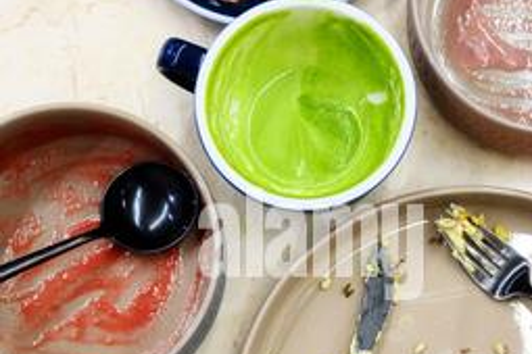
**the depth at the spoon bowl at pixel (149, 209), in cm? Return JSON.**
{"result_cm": 91.5}

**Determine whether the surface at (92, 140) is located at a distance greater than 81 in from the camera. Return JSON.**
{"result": false}

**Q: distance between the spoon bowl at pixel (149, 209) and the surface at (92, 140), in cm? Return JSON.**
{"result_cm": 5.0}

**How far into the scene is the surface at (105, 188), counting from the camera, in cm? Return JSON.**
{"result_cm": 93.6}

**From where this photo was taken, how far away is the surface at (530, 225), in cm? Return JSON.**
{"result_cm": 94.3}

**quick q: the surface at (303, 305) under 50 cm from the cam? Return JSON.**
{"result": false}

